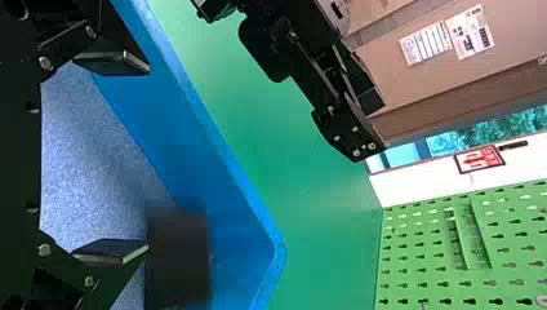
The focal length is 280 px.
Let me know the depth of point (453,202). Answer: 94.5 cm.
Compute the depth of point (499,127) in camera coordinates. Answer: 299.1 cm.
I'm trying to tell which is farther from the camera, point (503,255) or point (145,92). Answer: Point (503,255).
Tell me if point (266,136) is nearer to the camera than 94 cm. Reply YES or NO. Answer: YES.
